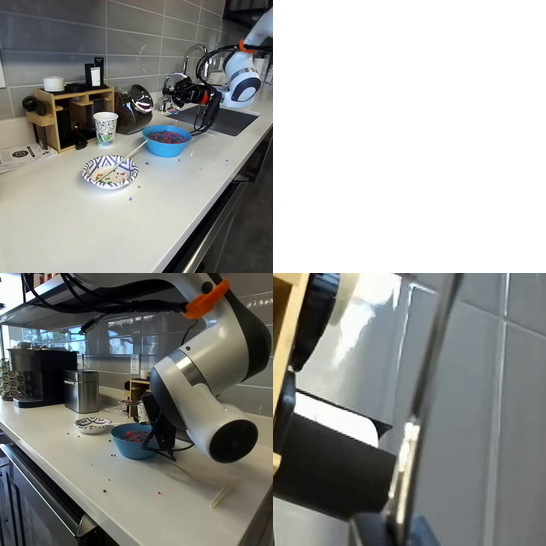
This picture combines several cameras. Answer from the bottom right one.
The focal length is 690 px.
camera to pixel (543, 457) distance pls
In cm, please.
~64.2 cm

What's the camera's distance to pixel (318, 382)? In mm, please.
~562 mm

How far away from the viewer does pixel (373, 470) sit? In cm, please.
~41.1 cm

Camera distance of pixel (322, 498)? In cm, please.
~41.2 cm

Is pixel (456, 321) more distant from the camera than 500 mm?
yes

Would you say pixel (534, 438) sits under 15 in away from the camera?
no

